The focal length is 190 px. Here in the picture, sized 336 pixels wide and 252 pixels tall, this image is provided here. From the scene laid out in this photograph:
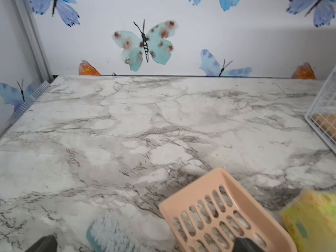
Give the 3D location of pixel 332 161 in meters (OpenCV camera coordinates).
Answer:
(0.223, 0.047, 0.289)

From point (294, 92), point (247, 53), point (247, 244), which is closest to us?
point (247, 244)

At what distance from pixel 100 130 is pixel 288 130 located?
306 millimetres

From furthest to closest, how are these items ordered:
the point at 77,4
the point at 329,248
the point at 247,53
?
the point at 247,53
the point at 77,4
the point at 329,248

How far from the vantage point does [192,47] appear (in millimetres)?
472

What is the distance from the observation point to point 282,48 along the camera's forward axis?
489mm

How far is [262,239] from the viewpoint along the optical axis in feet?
0.632

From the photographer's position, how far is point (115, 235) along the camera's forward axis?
6.62 inches

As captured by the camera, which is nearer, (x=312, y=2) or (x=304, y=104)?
(x=304, y=104)

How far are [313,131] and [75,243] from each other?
0.378 meters

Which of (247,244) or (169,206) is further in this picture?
(169,206)

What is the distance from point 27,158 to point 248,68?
1.663 feet

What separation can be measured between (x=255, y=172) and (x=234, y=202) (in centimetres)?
6.8

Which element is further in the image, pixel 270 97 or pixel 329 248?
pixel 270 97

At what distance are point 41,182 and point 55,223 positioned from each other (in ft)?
0.201

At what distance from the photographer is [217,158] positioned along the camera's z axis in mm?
273

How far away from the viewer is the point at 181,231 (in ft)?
0.589

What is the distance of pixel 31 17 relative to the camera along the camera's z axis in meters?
0.400

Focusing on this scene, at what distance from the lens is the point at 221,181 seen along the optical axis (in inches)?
8.35

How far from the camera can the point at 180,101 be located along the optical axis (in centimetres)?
38.3

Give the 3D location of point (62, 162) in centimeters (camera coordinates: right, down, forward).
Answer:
(-14.7, 4.7, 24.1)

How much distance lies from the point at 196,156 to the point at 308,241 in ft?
0.450

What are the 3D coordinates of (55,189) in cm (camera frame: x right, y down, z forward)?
(-13.7, 7.3, 20.9)
